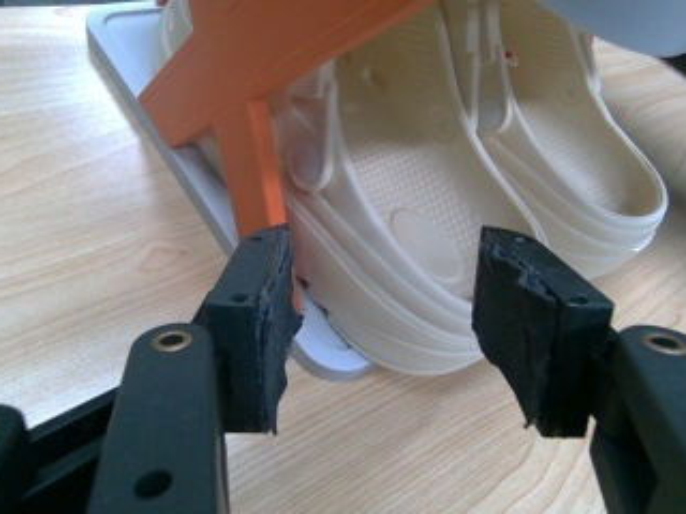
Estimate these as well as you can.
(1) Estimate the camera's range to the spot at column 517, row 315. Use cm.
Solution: I'd estimate 8.7 centimeters.
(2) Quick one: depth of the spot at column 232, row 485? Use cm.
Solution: I'd estimate 16.6 centimeters.
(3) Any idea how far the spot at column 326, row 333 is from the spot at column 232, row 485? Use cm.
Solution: Close to 6.8 centimeters.
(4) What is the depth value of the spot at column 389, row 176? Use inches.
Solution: About 8.6 inches.
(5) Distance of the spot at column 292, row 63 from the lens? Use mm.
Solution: 127 millimeters.
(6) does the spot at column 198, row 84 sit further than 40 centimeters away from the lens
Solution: No.
